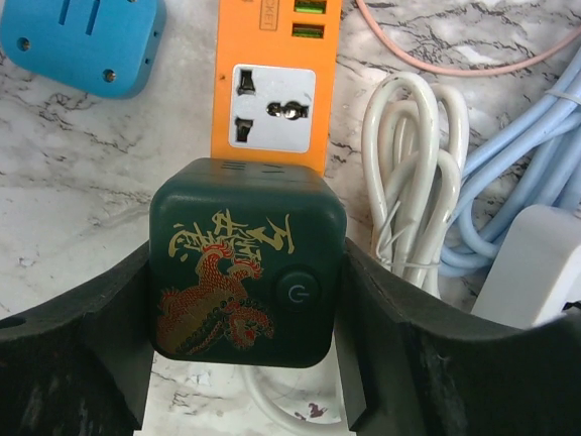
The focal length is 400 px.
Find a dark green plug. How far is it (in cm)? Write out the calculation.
Position in the image: (246, 275)
Edge pixels: (149, 256), (341, 269)
Apparent size = √((341 − 149)² + (269 − 256)²) = 192 px
Actual size ≈ 5.4 cm
Depth = focal length × actual size ÷ apparent size = 400 × 5.4 ÷ 192 = 11.2 cm
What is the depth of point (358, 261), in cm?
11.5
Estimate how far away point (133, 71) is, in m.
0.17
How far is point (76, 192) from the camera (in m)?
0.20
